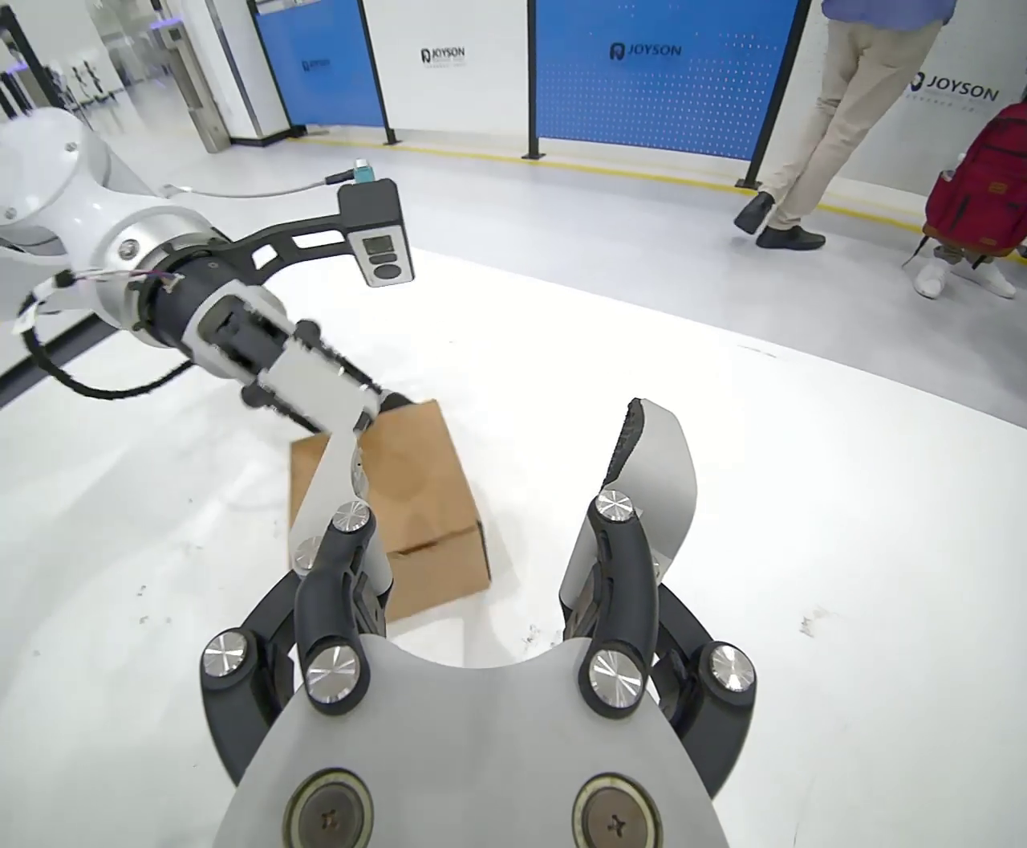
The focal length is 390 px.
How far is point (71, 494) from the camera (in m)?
0.296
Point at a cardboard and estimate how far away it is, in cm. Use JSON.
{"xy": [429, 525], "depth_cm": 16.7}
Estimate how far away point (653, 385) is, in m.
0.311
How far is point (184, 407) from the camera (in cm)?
35.0
